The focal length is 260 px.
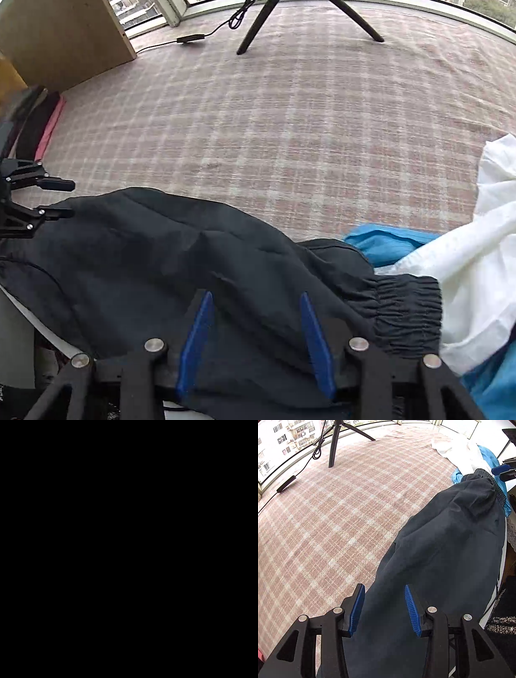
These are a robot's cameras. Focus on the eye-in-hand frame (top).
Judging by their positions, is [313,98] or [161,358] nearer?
[161,358]

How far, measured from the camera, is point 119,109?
0.430m

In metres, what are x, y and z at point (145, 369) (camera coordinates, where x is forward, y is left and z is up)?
(0.058, 0.032, -0.045)

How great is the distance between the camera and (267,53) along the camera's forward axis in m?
0.375

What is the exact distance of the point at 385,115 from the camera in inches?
11.28

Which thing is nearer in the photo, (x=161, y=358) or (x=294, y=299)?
(x=161, y=358)

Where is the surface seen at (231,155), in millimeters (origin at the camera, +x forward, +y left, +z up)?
(319, 34, 68)

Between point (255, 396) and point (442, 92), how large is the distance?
1.461ft

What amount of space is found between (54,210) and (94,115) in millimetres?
323

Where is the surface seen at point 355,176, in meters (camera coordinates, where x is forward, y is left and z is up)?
(0.271, -0.109, 0.039)

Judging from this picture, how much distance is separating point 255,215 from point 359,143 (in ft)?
0.491

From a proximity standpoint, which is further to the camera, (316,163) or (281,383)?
(316,163)

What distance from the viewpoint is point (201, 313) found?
89 millimetres

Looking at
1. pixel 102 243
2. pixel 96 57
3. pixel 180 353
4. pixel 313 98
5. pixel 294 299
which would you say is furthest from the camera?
pixel 96 57

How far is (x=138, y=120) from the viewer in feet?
1.306

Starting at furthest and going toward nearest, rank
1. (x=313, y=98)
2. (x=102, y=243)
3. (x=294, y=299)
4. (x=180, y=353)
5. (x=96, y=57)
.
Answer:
(x=96, y=57) → (x=313, y=98) → (x=102, y=243) → (x=294, y=299) → (x=180, y=353)

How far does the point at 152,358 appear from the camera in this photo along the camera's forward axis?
0.063 metres

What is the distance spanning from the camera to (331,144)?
0.291m

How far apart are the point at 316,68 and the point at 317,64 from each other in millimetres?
11

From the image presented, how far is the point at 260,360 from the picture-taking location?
0.192m

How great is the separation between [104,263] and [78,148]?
335 millimetres

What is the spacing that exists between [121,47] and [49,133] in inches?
11.72

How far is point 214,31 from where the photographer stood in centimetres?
44.4
